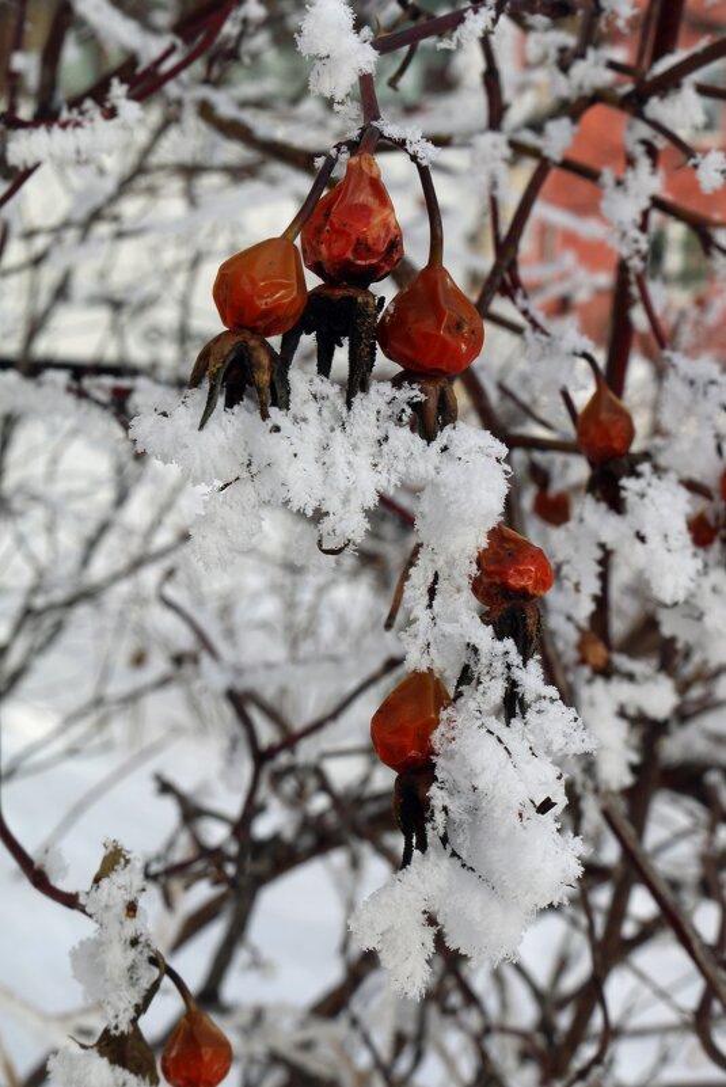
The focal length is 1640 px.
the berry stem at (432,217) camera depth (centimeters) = 22.2
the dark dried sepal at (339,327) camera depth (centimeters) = 21.3
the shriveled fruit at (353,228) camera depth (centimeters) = 20.7
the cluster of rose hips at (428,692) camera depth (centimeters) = 21.6
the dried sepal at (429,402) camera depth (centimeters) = 21.3
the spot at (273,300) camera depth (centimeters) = 20.7
